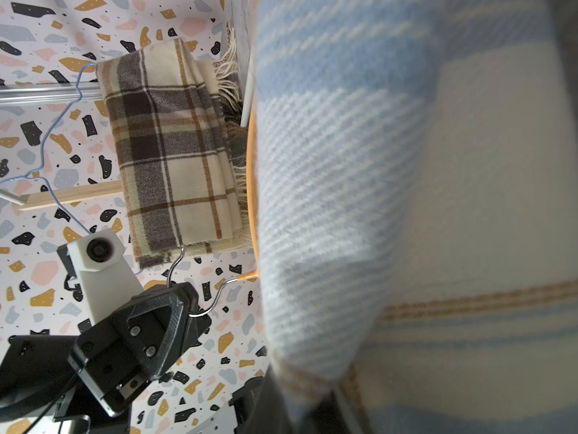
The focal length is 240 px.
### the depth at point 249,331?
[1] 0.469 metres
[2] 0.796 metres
2

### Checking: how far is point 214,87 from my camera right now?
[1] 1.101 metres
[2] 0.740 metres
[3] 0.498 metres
3

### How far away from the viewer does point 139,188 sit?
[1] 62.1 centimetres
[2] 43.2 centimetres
2

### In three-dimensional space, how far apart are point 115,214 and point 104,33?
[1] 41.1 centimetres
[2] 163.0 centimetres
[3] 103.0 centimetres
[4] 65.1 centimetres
1

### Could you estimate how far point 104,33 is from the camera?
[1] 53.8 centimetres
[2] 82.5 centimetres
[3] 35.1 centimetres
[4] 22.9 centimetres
1

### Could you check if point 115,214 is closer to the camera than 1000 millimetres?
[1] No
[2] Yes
2

